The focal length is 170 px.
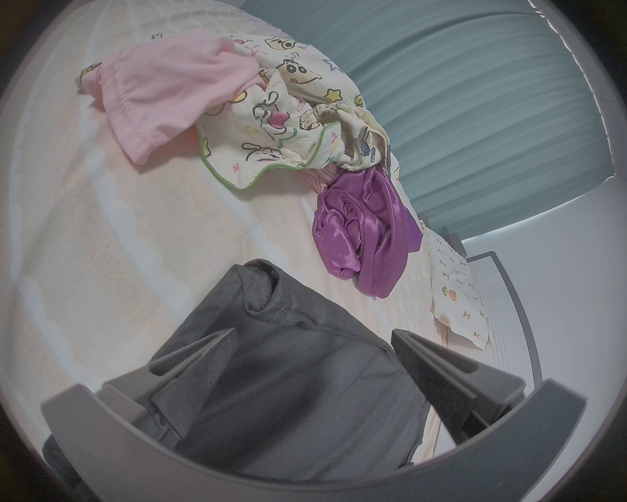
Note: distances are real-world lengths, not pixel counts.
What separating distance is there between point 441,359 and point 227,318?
0.373ft

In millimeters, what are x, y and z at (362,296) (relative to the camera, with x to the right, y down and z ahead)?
(66, 61, 217)

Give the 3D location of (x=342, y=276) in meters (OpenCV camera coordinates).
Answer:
(0.034, 0.029, 0.192)

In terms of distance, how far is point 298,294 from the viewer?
134 mm

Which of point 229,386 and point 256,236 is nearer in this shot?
point 229,386

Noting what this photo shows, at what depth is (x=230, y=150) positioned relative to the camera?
0.401 ft

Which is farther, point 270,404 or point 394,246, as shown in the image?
point 394,246

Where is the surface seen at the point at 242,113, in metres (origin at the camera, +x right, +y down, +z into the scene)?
(-0.052, -0.101, 0.098)

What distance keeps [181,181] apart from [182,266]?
0.201 ft

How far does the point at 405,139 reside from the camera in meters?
1.005

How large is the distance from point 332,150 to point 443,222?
5.173 feet

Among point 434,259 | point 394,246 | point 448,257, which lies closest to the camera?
point 394,246

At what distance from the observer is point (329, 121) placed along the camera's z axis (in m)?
0.148

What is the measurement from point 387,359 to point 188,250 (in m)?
0.270

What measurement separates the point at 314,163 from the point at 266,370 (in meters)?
0.168

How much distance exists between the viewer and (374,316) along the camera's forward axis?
0.746ft

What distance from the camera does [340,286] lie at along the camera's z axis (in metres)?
0.192

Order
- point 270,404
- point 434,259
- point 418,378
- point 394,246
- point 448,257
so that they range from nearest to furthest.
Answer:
point 418,378 → point 270,404 → point 394,246 → point 434,259 → point 448,257

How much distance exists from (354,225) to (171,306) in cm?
17.5

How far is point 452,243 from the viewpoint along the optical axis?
1107mm

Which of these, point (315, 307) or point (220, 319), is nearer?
point (220, 319)

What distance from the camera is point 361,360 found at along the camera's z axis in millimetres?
164

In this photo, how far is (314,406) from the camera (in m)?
0.110
